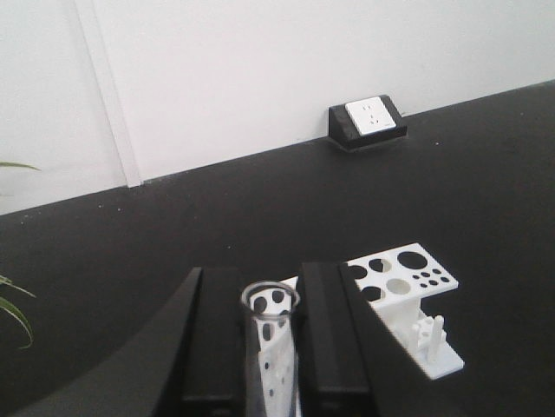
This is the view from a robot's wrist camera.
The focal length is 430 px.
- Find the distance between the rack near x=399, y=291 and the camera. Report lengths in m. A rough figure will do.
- Roughly 0.43 m.
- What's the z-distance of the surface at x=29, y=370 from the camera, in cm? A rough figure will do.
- 49 cm, roughly.
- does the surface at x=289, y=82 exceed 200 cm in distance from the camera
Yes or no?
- no
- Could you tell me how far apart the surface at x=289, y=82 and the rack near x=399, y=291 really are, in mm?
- approx 553 mm
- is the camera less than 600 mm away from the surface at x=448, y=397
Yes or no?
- yes
